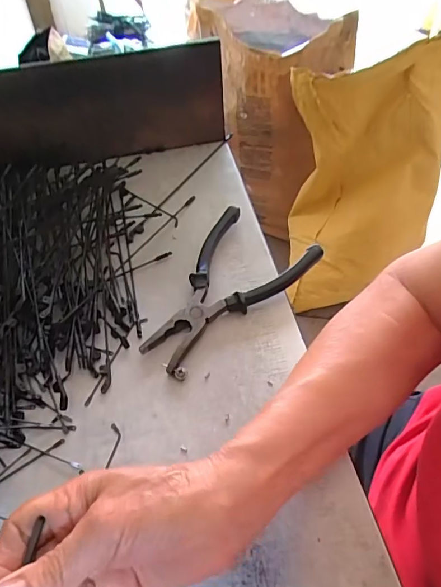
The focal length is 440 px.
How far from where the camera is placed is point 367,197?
3.527 ft

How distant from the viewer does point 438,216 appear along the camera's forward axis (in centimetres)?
162.4

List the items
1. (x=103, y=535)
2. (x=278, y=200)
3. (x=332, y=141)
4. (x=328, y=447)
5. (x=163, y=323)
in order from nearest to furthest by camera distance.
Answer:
1. (x=103, y=535)
2. (x=328, y=447)
3. (x=163, y=323)
4. (x=332, y=141)
5. (x=278, y=200)

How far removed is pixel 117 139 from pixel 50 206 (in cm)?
12.0

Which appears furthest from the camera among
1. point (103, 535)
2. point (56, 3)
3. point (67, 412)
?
point (56, 3)

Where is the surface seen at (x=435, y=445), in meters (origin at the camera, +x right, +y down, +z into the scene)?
(0.151, 0.107, 0.313)

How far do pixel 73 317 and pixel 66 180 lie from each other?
0.176 meters

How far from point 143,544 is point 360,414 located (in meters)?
0.149

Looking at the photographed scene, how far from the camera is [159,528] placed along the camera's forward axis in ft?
0.694

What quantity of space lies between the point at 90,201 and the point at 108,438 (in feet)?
0.748

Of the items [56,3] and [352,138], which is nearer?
[352,138]

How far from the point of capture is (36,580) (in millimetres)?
204

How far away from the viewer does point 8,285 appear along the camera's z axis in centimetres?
37.4

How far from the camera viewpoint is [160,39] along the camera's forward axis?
1914 mm

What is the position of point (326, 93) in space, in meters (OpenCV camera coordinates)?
(0.209, -0.395, 0.877)

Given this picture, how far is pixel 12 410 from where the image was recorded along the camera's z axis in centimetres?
32.8

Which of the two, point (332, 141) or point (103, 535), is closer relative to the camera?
point (103, 535)

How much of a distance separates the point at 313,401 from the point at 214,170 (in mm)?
317

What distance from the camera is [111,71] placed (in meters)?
0.456

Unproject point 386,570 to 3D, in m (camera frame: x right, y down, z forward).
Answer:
(0.100, 0.166, 0.266)

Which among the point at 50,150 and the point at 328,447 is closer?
the point at 328,447

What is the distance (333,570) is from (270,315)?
0.191m

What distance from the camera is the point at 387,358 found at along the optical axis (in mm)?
293
